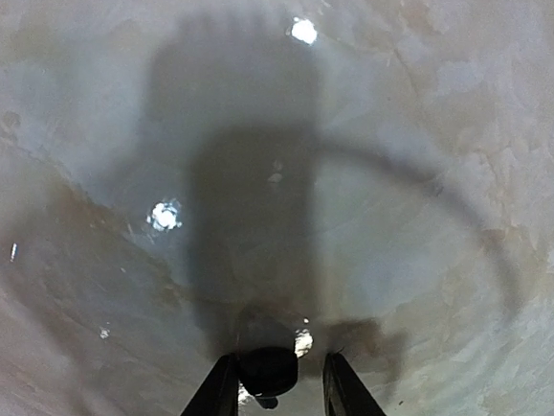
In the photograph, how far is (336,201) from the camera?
0.07m

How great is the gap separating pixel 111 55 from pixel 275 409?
122mm

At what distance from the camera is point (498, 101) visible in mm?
65

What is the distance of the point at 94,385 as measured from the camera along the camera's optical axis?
10.1cm

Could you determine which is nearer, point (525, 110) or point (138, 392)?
point (525, 110)

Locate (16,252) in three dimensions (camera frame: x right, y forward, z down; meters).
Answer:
(-0.080, 0.078, 0.014)

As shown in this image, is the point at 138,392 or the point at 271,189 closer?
the point at 271,189

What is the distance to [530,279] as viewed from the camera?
3.44 inches

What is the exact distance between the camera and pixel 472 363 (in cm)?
10.2

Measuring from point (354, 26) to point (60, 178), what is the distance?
3.05 inches

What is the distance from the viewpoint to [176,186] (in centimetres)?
7.2

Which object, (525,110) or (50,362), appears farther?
(50,362)

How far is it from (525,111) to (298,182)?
0.06 m

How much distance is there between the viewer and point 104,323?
0.287 ft

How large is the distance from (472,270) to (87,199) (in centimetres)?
10.8

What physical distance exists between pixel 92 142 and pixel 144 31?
2.8 cm

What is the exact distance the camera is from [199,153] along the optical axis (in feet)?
0.23

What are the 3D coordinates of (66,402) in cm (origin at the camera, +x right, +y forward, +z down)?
(-9.4, 10.8, 8.7)

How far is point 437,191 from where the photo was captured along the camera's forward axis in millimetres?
74

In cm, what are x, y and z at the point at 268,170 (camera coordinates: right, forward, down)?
(-0.2, 7.1, -0.8)

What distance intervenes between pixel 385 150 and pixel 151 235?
0.06 metres
